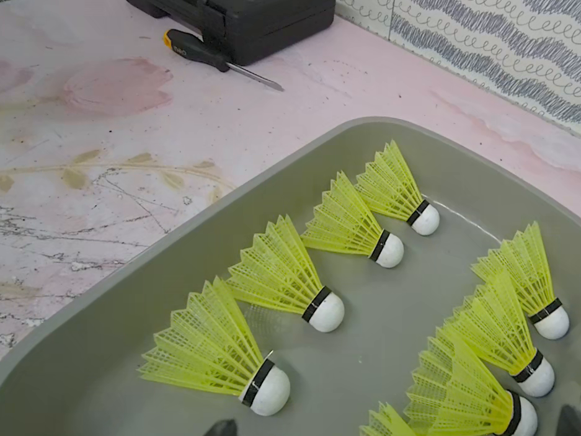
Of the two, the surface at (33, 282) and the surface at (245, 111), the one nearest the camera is the surface at (33, 282).
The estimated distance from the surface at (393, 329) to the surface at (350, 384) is 5cm.
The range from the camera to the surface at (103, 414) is 28cm.
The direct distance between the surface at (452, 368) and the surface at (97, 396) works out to 21cm.
